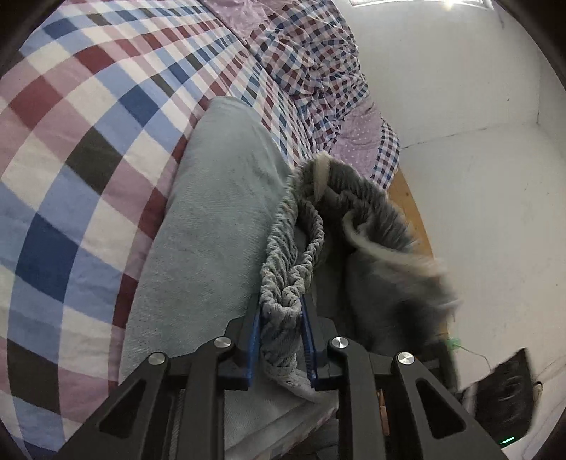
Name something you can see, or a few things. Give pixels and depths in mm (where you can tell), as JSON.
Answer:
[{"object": "light grey garment", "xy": [219, 226], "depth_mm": 118}, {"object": "cream drawstring", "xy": [375, 244]}, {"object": "checked bedsheet", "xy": [81, 149]}]

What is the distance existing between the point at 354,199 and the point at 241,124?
0.11 metres

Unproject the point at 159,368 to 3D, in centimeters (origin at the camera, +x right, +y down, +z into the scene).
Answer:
(-4.2, 4.3, 5.9)

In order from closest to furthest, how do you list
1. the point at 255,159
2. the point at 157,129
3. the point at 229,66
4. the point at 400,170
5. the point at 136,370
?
the point at 136,370, the point at 157,129, the point at 255,159, the point at 229,66, the point at 400,170

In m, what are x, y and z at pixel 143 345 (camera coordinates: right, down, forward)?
(-0.053, 0.039, 0.067)

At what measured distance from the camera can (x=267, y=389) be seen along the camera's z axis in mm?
121

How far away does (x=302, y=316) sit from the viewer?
0.10 metres

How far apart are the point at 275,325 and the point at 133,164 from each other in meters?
0.11

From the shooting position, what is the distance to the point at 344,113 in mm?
785

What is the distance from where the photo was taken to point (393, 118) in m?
1.19

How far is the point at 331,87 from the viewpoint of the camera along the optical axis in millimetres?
658

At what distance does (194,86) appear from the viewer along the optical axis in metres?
0.16

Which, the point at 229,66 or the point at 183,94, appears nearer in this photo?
the point at 183,94

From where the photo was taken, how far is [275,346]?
0.369 feet

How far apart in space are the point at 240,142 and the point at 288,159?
0.692 feet

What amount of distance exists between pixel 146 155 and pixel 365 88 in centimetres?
110.1

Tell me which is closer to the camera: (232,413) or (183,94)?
(232,413)

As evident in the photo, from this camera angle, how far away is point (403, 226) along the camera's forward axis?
0.16 meters
